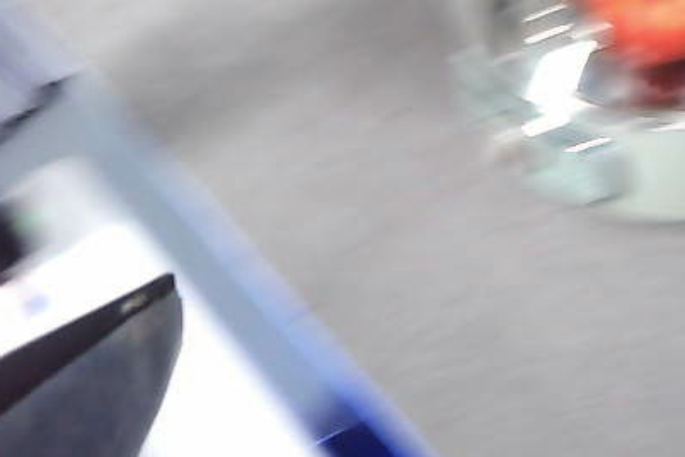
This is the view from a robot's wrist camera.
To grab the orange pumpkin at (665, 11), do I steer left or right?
right

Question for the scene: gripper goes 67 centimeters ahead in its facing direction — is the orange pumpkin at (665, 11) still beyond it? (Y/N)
N

